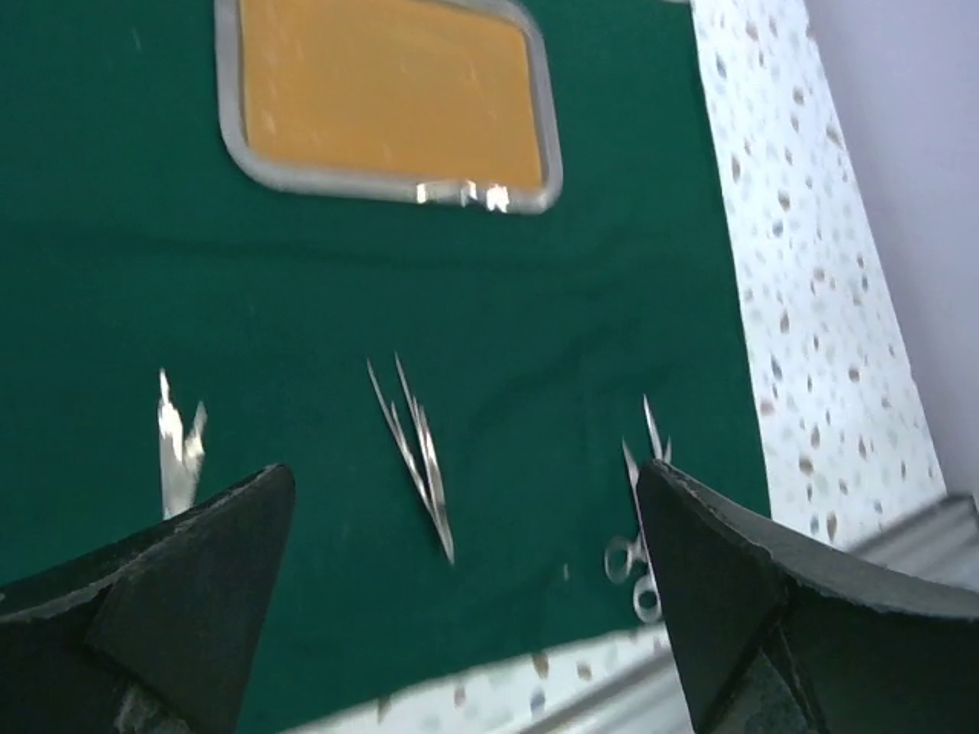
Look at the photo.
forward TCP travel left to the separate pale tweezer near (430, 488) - 131mm
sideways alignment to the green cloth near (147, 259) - Left: 202mm
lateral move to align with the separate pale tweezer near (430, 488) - Left: 38mm
